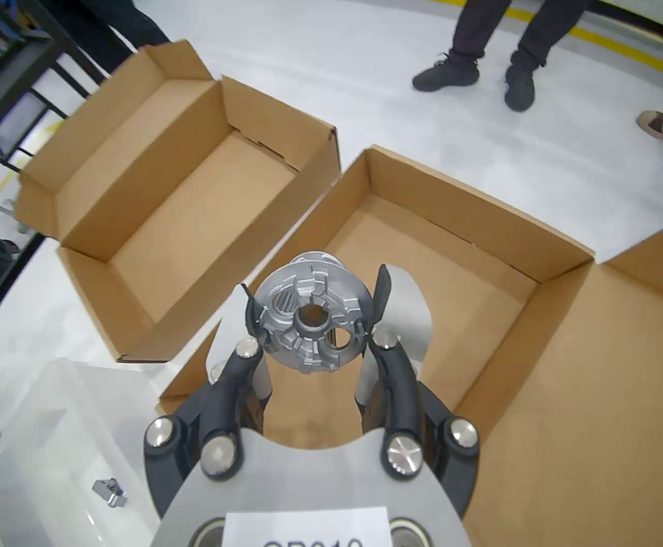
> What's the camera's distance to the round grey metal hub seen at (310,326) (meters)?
0.117 meters
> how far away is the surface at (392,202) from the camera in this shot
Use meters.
0.293 meters
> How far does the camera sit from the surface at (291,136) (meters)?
0.304 meters
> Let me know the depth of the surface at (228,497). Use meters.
0.052 meters
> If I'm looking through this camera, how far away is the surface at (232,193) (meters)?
0.352 meters
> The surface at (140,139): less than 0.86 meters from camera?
yes
